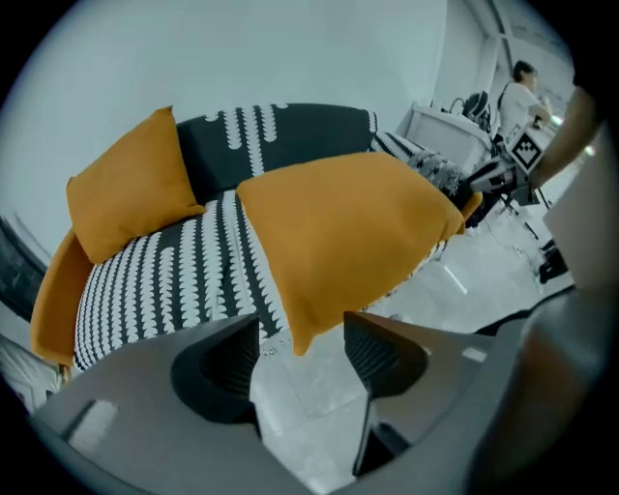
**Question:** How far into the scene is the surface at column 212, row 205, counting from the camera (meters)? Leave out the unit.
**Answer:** 0.441

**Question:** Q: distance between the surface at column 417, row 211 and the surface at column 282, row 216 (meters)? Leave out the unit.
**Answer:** 0.288

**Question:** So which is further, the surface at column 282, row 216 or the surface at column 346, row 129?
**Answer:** surface at column 346, row 129

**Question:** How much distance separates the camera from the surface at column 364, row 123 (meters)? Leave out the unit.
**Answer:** 0.570

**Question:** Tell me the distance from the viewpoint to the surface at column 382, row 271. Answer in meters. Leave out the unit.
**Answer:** 0.231

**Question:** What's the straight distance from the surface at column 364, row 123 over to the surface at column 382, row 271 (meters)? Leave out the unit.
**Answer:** 0.760

